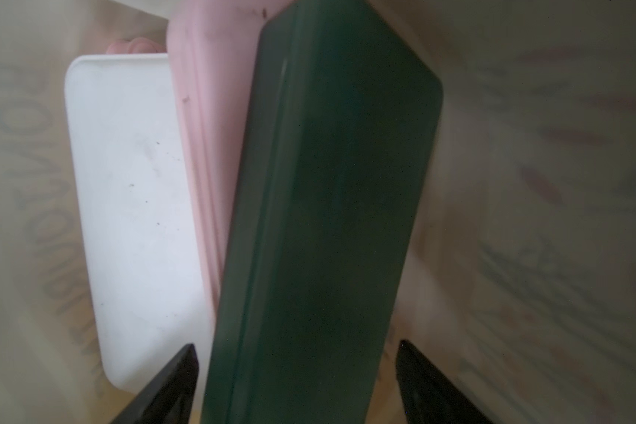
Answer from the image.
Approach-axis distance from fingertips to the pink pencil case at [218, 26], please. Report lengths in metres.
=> 0.028
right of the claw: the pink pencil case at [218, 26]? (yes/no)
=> no
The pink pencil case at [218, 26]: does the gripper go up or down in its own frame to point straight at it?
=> up
